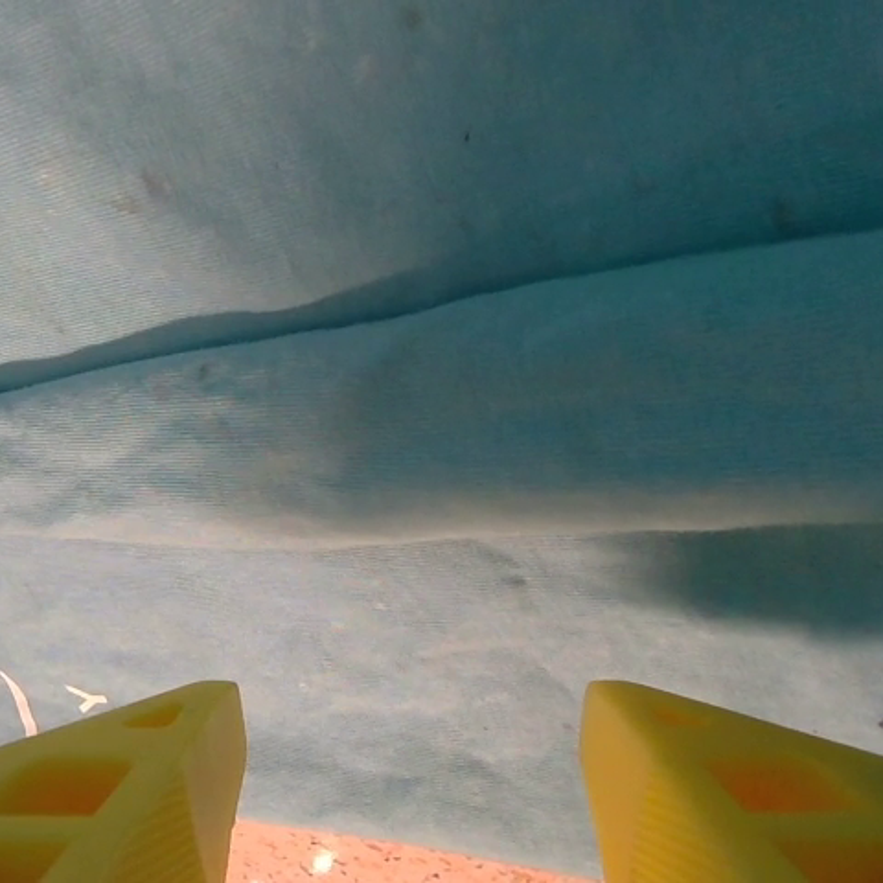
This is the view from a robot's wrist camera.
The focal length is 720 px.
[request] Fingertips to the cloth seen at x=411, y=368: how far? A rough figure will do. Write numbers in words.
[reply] Forty-five millimetres
